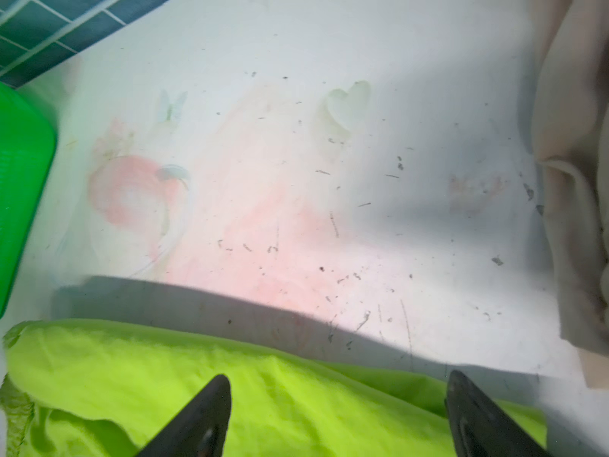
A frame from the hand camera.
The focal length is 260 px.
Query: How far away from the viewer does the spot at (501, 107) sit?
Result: 13.6 cm
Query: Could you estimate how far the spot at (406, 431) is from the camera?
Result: 12.5 cm
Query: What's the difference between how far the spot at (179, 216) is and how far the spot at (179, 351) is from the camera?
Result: 7.2 cm
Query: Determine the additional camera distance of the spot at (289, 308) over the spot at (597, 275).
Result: 9.5 cm
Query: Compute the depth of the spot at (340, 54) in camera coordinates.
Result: 19.1 cm
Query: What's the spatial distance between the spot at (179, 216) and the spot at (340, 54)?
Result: 19.5 cm
